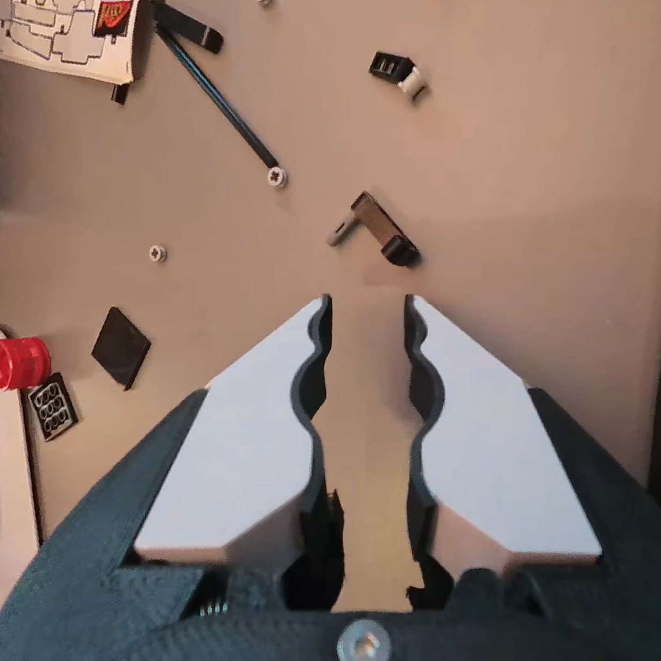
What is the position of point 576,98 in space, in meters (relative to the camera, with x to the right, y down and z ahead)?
(0.077, -0.071, 0.130)

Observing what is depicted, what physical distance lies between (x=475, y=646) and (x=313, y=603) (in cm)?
15.1

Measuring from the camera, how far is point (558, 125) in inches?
5.22

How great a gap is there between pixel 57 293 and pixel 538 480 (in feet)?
0.916

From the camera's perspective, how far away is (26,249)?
0.280m

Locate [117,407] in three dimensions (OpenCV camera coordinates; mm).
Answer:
(-114, 43, 246)

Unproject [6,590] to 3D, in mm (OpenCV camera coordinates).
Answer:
(-215, 176, 306)

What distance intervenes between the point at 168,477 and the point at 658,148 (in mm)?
152

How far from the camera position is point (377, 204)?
0.161m

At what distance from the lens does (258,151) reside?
0.186 meters

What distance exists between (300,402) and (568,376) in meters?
0.090

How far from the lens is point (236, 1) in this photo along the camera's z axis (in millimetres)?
193

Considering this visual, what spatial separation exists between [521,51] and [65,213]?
0.794 ft

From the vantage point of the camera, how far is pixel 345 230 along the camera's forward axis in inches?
6.61

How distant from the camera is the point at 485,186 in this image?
14.4 centimetres

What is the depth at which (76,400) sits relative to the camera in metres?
0.264

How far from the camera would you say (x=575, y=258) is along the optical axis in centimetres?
13.1

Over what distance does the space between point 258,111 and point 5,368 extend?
0.213 meters
